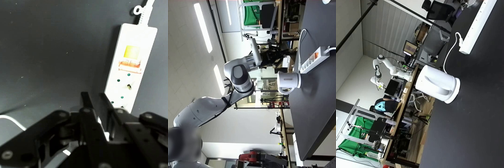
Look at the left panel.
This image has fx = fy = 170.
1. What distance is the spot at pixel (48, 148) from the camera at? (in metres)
0.11 metres.
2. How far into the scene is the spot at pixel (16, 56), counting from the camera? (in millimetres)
342 millimetres.
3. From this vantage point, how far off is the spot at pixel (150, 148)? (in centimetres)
9 centimetres.
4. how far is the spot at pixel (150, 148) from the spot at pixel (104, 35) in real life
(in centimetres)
25 centimetres.
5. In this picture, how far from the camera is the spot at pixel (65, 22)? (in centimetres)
31 centimetres.
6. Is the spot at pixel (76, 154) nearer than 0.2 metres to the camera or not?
Yes.
